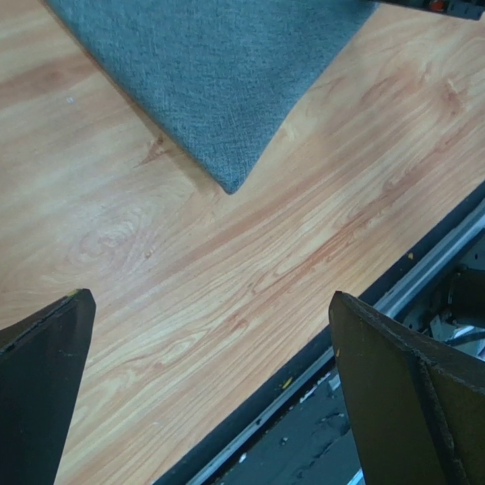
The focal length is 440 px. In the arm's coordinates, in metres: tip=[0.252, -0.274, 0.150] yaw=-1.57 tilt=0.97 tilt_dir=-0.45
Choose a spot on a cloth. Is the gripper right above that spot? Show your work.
Cloth: pixel (217, 61)
Where the gripper would land: (88, 267)
Error right in the image ≈ 0.083 m
Error up in the image ≈ 0.138 m
Image right, in the arm's axes = (cos(yaw), sin(yaw)) = (cos(-1.57), sin(-1.57)) = (0.001, -1.000)
Image up, in the arm's axes = (-sin(yaw), cos(yaw)) = (1.000, 0.001)
Move = error right * image right + error up * image up = 0.083 * (0.001, -1.000) + 0.138 * (1.000, 0.001) = (0.138, -0.083) m
Target = tip + move = (0.252, -0.274) + (0.138, -0.083) = (0.390, -0.357) m
Distance to move = sqrt(0.138^2 + (-0.083)^2) = 0.161 m
Lined up (within 0.02 m)? 0.161 >= 0.02, so no
